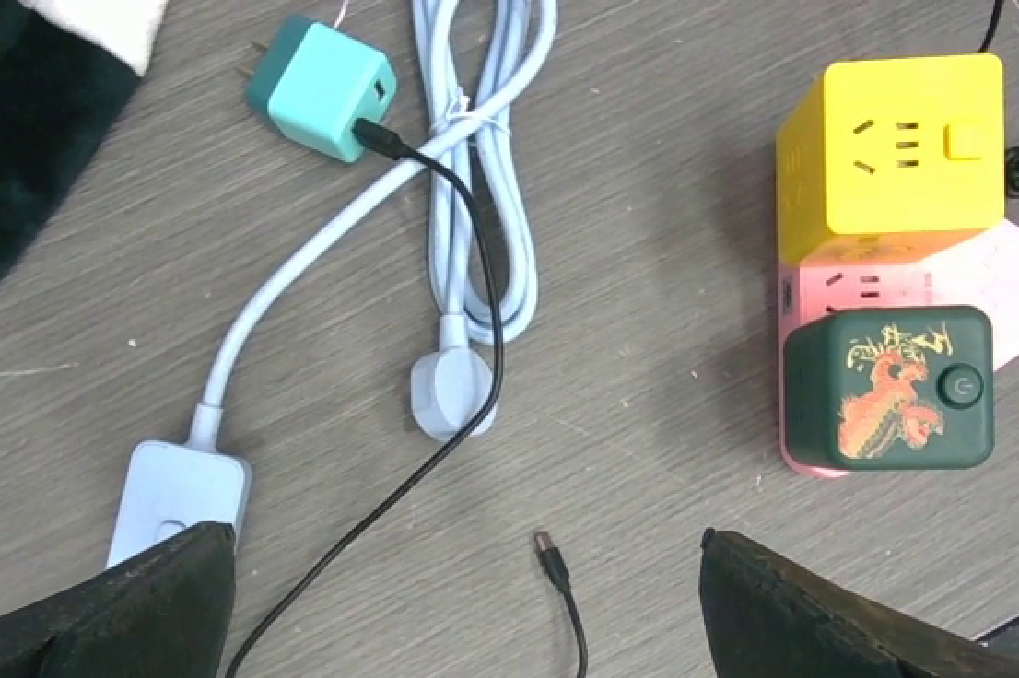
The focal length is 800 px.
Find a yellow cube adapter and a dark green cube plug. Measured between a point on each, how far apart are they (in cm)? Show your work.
Yellow cube adapter: at (894, 129), depth ≈ 26.8 cm
Dark green cube plug: at (889, 369), depth ≈ 27.1 cm
Gap in the image plane ≈ 8.1 cm
Depth gap = 27.1 - 26.8 = 0.3 cm
Distance = √(gap in the image plane² + depth gap²) = √(8.1² + 0.3²) = 8.1 cm
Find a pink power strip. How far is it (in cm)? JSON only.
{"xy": [1003, 275], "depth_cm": 32.2}
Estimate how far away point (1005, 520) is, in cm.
37.3
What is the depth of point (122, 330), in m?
0.327
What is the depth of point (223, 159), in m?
0.329
